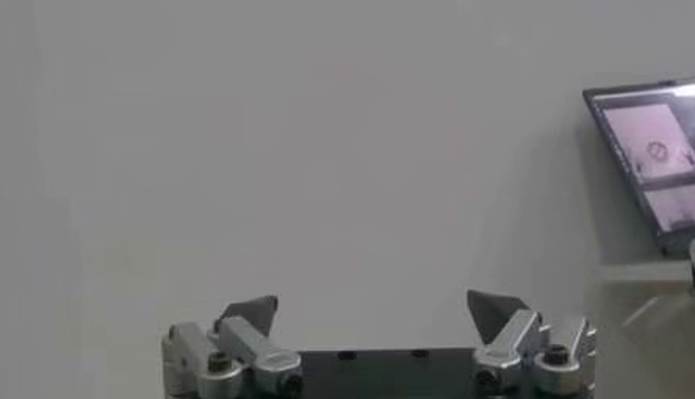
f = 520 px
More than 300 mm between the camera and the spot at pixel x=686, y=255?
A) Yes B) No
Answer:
A) Yes
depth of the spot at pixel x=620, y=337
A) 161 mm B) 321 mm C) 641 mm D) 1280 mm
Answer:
C) 641 mm
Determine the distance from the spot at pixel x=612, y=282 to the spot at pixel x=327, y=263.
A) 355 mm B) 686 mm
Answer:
A) 355 mm
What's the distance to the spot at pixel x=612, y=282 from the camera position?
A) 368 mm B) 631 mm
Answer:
B) 631 mm
